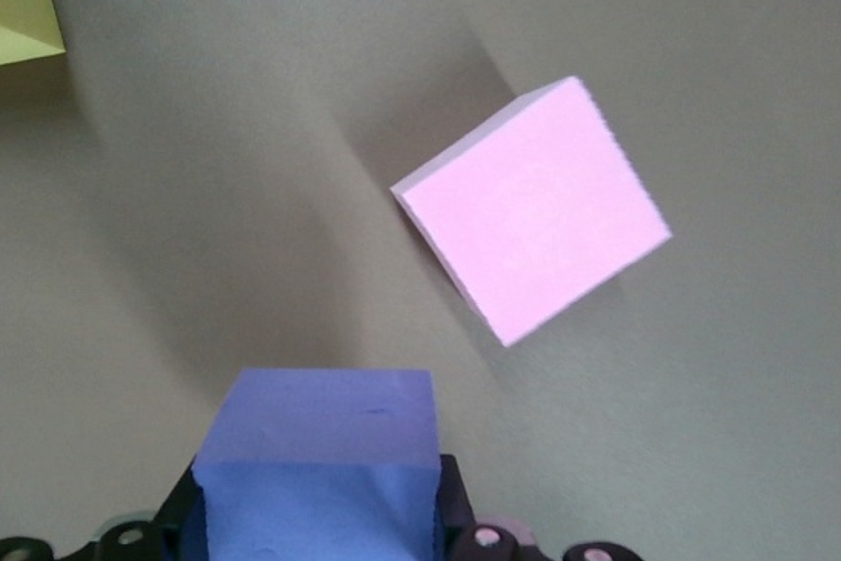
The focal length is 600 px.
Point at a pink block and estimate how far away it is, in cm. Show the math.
Position in the image: (532, 211)
Opposite edges: (445, 268), (620, 150)
Apparent span = sqrt((620 - 445)^2 + (268 - 150)^2) = 211 px
Real span: about 6.4 cm
Depth = focal length * real span / apparent span = 600 * 6.4 / 211 = 18.2 cm
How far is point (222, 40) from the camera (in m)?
0.230
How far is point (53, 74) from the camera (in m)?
0.232
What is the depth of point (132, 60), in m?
0.231
